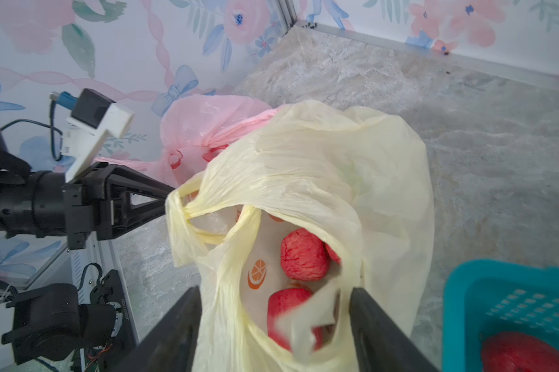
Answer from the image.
### Please indicate whether the red fruit near (513, 352) is to the right or left of the gripper jaws in the image.
right

### Would moving the gripper to the right take it toward the teal basket near (487, 303)? Yes or no?
yes

### down or up in the image to keep the gripper away from the red fruit near (513, 352)?
up

### do the fingertips undershoot the teal basket near (487, 303) when the gripper goes 3 centimeters forward? Yes or no?
yes

### down or up in the image to keep the gripper away from the teal basket near (487, 303)?
up

